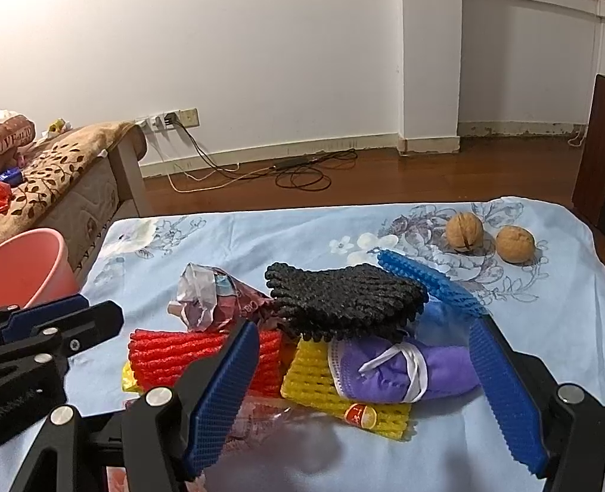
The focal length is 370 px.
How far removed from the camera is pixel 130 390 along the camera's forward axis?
0.220 metres

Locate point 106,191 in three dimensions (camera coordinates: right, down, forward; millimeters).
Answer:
(-537, -136, 886)

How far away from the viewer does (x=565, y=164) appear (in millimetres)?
1485

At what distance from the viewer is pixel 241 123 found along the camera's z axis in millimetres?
1726

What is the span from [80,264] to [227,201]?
849 mm

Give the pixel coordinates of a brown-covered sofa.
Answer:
(42, 182)

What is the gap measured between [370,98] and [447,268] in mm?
1541

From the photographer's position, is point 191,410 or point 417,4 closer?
point 191,410

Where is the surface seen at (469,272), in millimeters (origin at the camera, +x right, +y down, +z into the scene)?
(143, 24, 293)

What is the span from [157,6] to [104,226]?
118.6cm

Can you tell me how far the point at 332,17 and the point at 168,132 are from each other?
975 mm

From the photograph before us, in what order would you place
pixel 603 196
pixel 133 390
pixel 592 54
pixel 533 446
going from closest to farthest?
1. pixel 533 446
2. pixel 133 390
3. pixel 603 196
4. pixel 592 54

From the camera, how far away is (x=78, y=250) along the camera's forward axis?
74.0 centimetres

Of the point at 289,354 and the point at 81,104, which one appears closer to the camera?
the point at 289,354

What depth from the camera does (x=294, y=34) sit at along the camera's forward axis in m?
1.476

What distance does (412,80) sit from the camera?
147.5 centimetres

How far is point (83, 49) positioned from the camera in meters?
1.454

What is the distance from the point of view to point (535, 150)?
1.636m
